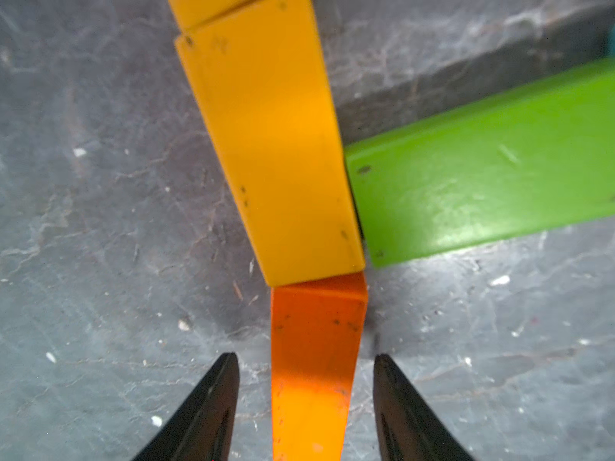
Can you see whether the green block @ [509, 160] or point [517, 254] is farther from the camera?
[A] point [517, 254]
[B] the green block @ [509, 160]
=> A
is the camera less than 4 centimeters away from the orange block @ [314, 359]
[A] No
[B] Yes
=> A
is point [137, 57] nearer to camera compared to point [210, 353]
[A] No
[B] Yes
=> B
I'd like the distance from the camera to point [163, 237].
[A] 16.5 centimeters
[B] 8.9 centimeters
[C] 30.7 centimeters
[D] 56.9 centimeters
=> B
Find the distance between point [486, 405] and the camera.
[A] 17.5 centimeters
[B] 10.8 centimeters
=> B
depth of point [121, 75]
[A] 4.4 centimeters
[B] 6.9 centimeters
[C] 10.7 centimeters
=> B
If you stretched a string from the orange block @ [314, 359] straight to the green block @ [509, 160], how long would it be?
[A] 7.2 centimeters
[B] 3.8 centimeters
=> A
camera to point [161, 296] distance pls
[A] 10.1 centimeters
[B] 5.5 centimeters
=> A
